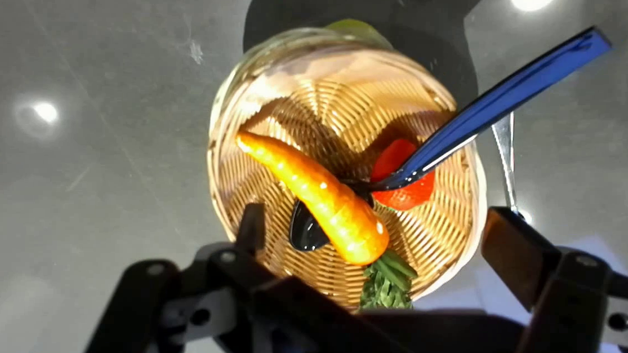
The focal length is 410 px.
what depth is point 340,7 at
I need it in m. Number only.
0.318
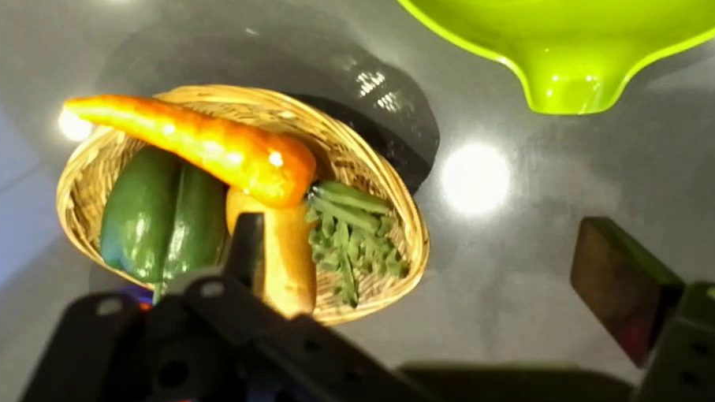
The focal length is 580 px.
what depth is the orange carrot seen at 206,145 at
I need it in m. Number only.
0.303
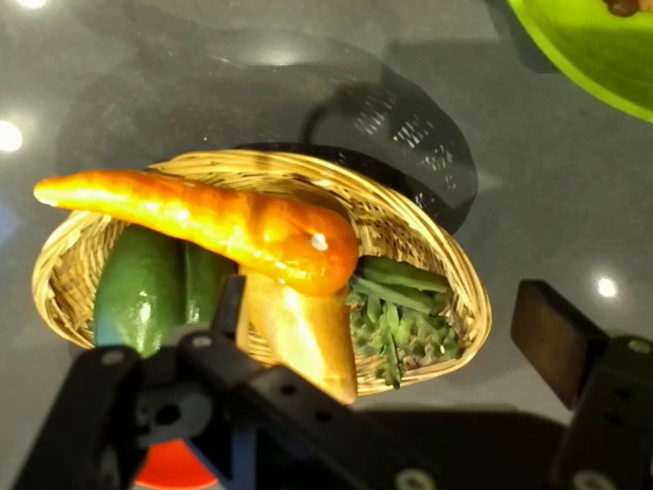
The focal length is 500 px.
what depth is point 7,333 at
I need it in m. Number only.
0.407
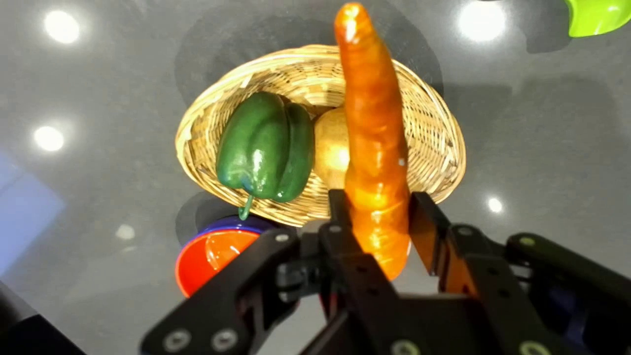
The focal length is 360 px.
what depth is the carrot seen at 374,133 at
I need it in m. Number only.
0.149
